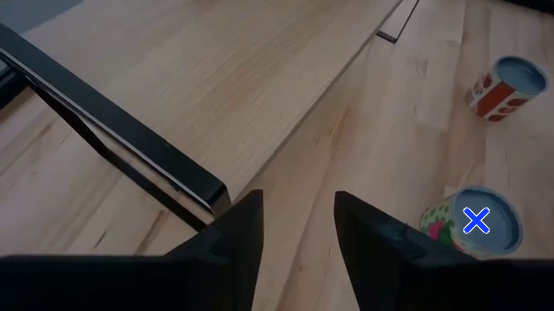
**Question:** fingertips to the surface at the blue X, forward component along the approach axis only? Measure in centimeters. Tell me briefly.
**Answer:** 12.9 cm ahead.

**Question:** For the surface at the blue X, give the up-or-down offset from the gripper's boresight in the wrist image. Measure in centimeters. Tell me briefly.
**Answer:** About 8.7 cm down.

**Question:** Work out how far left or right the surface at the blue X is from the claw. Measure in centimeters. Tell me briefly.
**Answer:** Looks like 17.4 cm to the right.

